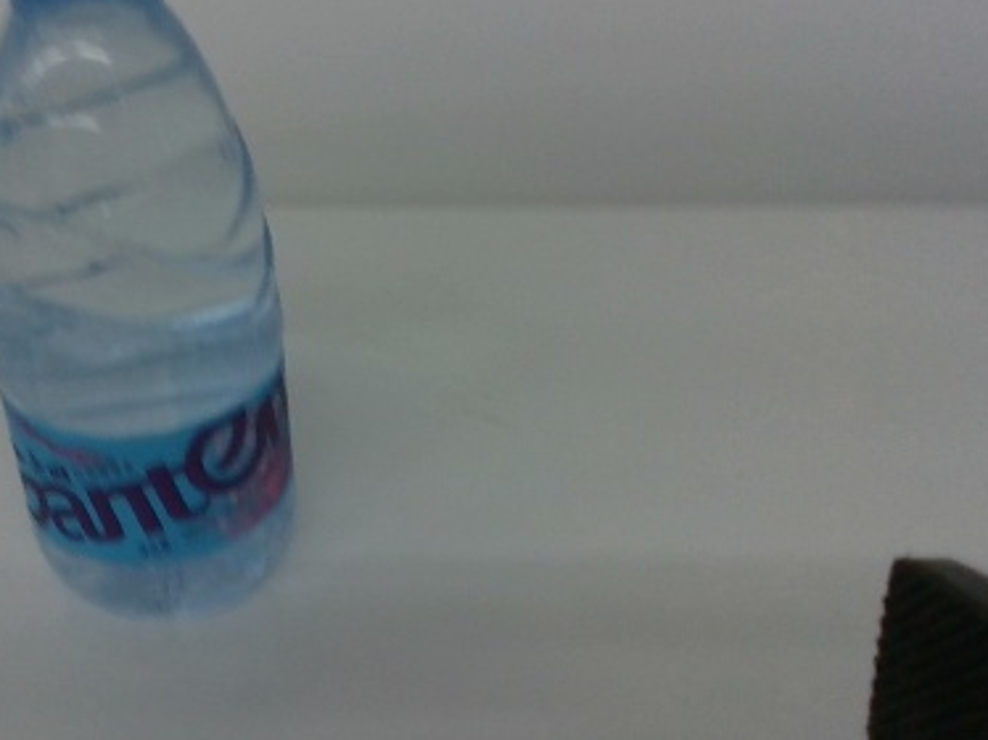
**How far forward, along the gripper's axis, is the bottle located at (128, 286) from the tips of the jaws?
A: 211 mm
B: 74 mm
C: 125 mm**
C

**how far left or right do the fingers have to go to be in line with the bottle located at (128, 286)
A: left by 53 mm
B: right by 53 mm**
A

